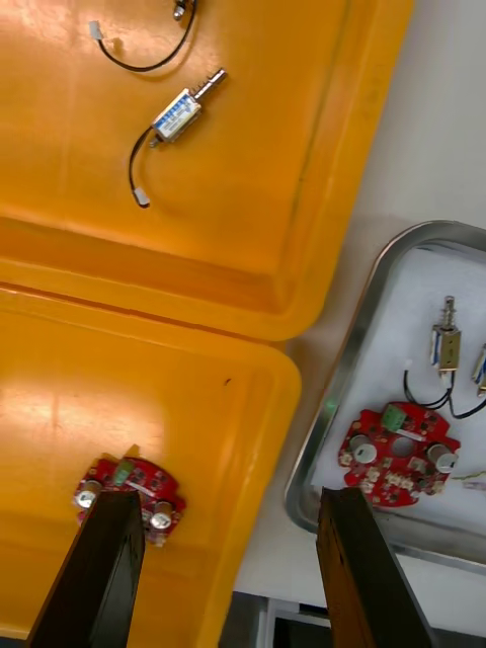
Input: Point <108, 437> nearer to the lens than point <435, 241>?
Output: No
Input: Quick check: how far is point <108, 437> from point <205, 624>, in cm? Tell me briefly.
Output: It comes to 16 cm.
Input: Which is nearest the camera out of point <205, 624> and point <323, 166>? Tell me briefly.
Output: Closer: point <323, 166>
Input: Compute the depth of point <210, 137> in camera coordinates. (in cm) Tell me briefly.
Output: About 25 cm from the camera.
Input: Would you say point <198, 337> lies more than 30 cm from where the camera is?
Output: No
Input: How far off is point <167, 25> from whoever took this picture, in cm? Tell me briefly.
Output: Looks like 23 cm.
